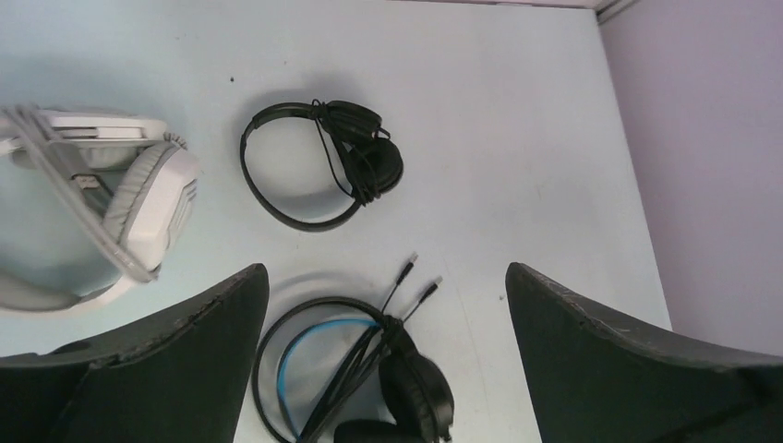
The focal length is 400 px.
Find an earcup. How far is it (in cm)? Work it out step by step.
Position in the image: (376, 157)
Edge pixels: (369, 143), (391, 188)
Apparent size = √((391 - 369)² + (188 - 143)²) = 50 px
True size ≈ 6.0 cm
Distance = focal length × true size / apparent size = 400 × 6.0 / 50 = 48.0 cm
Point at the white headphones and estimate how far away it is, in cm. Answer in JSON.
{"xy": [77, 145], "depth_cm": 31.3}
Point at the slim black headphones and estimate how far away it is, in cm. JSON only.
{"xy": [349, 122], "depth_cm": 44.6}
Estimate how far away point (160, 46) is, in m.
0.432
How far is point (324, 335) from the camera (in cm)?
46.6
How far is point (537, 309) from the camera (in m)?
0.115
